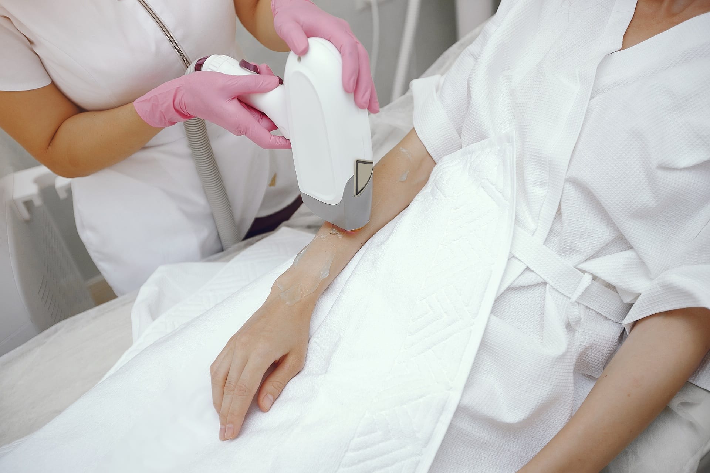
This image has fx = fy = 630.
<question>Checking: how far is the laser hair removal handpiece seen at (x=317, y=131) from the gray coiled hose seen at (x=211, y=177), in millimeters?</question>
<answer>Somewhere around 350 mm.</answer>
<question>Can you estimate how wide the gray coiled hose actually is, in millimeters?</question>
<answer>Around 29 mm, I'd say.</answer>
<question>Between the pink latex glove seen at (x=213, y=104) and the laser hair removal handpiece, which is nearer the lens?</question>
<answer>The laser hair removal handpiece is the nearer one.</answer>
